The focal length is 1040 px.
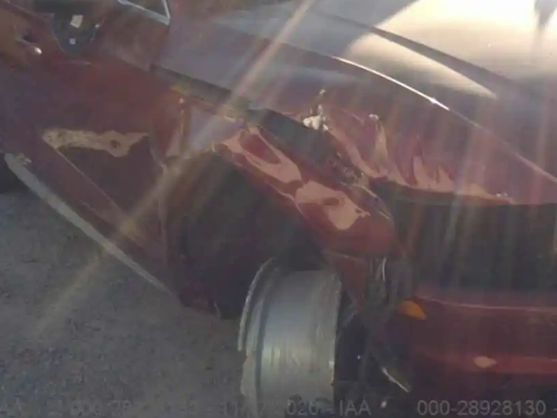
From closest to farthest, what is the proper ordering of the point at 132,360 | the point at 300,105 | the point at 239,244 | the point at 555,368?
the point at 555,368 → the point at 300,105 → the point at 239,244 → the point at 132,360

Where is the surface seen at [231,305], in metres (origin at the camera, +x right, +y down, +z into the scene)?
(-0.14, 0.29, 3.28)

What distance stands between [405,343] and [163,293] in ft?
7.02

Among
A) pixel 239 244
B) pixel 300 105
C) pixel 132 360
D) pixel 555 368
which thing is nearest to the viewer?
pixel 555 368

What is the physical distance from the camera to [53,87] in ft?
12.4

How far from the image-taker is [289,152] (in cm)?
247

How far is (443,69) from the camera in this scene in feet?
7.82

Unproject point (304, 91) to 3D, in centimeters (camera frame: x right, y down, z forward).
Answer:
(6, -28, 250)

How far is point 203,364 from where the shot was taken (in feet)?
12.1

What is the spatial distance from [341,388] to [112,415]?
1.22 m

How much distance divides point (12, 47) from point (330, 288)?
80.3 inches

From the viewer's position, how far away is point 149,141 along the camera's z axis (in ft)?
10.3

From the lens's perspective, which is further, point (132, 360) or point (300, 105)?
point (132, 360)

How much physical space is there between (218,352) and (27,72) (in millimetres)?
1277

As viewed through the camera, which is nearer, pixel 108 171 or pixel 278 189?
pixel 278 189

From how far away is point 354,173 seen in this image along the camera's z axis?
2.30 m

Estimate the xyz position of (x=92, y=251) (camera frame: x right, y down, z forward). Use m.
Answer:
(-0.81, 0.18, 4.75)

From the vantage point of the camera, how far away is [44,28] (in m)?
3.75

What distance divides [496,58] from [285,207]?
2.02ft

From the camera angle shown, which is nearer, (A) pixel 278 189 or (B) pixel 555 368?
(B) pixel 555 368

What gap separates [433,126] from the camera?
2.21 meters

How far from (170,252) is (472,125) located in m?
1.25

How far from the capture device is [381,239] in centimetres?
222
